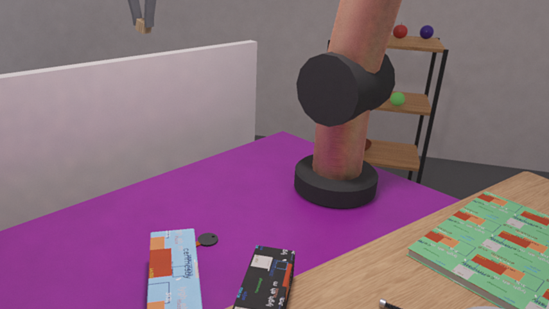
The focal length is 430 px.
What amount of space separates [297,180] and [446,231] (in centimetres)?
21.6

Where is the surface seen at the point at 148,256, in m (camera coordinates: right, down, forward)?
(-0.149, 0.121, 0.503)

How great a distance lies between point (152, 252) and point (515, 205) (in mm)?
512

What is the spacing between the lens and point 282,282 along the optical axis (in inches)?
16.53

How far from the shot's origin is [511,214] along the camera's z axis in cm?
60.2

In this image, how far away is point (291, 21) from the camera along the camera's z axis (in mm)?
2848

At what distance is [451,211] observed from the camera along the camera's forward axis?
0.63 meters

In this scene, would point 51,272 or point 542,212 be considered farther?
point 542,212

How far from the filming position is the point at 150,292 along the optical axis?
395mm

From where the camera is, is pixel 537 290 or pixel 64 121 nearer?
pixel 537 290

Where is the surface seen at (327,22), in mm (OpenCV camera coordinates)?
(345, -863, 2801)

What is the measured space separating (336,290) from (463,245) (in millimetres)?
184

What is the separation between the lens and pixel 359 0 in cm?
51.2

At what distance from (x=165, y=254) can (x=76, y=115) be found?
0.33 meters

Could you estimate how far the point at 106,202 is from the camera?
1.988 feet

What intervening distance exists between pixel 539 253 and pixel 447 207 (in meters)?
0.14

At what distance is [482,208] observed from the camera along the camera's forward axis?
61.4cm

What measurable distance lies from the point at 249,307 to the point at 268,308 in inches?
0.67

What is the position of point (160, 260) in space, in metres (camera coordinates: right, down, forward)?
(-0.117, 0.109, 0.436)

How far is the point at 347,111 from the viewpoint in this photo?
0.55 meters
